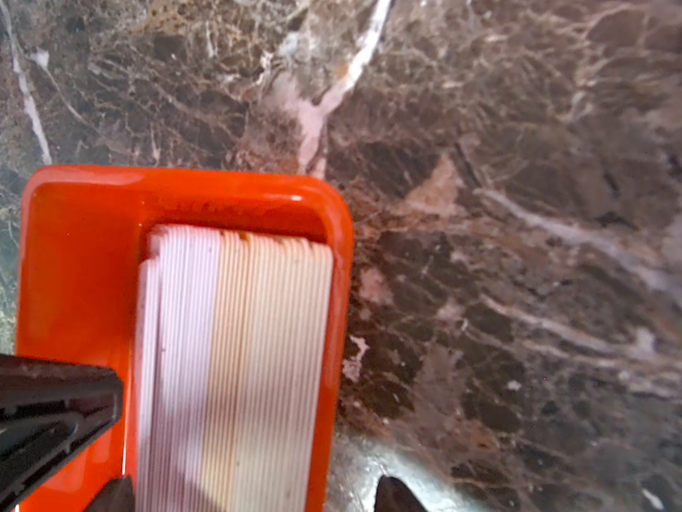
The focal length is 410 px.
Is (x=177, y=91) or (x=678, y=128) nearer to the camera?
(x=678, y=128)

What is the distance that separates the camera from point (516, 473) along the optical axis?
115 mm

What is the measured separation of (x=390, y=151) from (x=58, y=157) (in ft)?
0.433

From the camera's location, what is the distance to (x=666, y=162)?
10.8cm

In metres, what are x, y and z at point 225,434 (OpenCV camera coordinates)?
(-0.026, 0.038, 0.088)

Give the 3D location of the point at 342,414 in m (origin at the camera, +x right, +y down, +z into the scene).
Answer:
(-0.001, 0.044, 0.125)

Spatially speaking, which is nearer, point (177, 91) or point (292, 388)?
point (292, 388)

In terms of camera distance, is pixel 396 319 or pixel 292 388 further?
pixel 396 319

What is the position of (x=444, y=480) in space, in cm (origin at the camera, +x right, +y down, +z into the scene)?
(2.7, 5.7, 11.9)

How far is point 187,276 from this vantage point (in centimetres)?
9.0

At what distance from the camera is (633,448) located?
11.0cm

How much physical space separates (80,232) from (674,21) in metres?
0.155

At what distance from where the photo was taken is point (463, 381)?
0.118 meters

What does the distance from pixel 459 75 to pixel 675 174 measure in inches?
1.97

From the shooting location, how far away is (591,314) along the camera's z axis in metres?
0.111

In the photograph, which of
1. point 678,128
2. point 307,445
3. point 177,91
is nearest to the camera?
point 307,445

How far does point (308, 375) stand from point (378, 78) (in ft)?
0.263

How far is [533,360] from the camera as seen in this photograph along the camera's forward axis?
0.114 m

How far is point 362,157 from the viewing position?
0.122 m

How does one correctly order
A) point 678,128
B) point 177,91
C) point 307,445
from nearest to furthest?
point 307,445 < point 678,128 < point 177,91

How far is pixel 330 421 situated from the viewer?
83 mm

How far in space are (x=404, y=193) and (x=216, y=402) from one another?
0.235 ft

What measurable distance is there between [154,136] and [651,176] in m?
0.139
